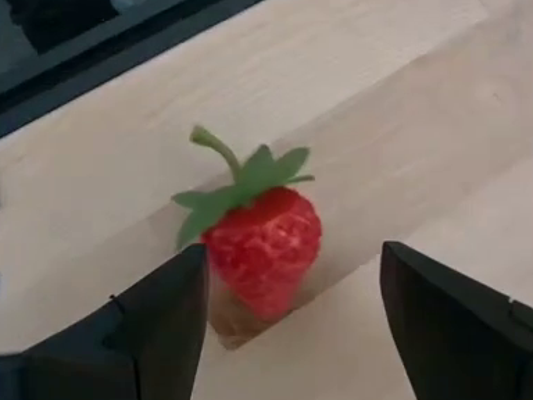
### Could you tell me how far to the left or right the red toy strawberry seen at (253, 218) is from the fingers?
1.0 centimeters to the left

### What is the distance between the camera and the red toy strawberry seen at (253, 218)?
11.1 centimeters

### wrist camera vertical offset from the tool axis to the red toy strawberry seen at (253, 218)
0.9 centimeters up

